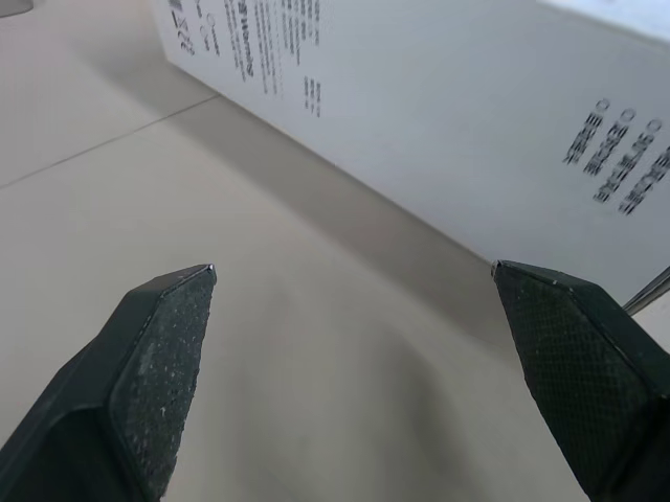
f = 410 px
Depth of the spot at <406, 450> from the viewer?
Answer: About 0.106 m
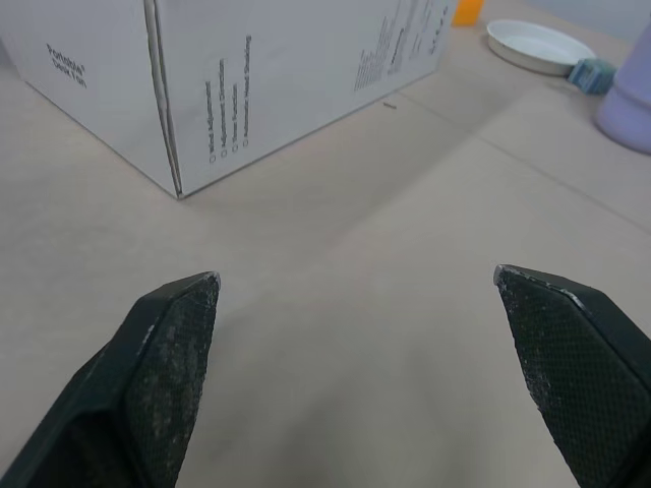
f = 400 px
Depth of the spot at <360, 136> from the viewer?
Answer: About 0.243 m
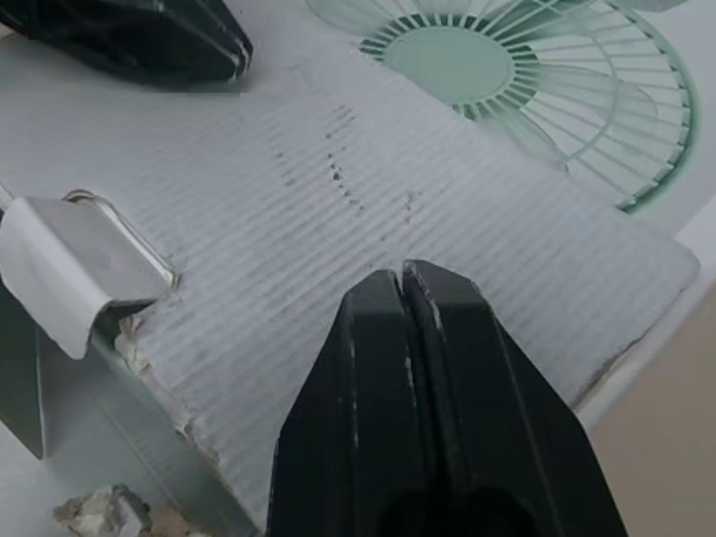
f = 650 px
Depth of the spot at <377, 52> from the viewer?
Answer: About 0.149 m
